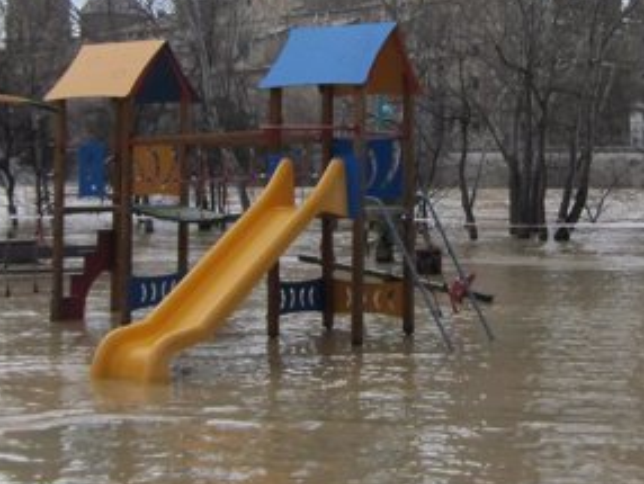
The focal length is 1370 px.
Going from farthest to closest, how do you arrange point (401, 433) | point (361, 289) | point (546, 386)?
point (361, 289) > point (546, 386) > point (401, 433)

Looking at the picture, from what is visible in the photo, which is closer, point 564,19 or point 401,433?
point 401,433

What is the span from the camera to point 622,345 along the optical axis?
13.2 meters

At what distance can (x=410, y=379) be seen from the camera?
36.5 ft

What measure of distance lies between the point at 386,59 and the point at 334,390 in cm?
431

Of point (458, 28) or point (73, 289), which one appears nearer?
point (73, 289)

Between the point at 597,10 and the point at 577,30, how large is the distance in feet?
4.27

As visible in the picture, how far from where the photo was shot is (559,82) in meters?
34.5

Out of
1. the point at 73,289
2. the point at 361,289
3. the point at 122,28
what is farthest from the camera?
the point at 122,28

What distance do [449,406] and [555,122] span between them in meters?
31.0

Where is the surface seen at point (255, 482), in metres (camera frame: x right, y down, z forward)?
(-0.35, 1.28, 7.40)

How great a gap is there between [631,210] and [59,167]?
4497cm

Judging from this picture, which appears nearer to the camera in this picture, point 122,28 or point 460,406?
point 460,406

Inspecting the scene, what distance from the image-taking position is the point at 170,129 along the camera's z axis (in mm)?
46599

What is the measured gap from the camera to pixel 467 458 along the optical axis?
8.00 meters

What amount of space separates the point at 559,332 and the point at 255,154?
107 feet

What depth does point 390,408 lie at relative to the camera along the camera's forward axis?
9.75 metres

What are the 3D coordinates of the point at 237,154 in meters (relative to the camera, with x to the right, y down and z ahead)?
(-2.39, -2.52, 39.15)

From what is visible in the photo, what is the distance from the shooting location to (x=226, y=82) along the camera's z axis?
125ft

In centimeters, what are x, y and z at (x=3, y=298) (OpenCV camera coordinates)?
(-417, 72, 1837)

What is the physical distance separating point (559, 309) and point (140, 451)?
9469 mm

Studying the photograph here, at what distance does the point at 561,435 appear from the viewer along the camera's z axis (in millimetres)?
8667

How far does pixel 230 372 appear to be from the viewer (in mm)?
11586
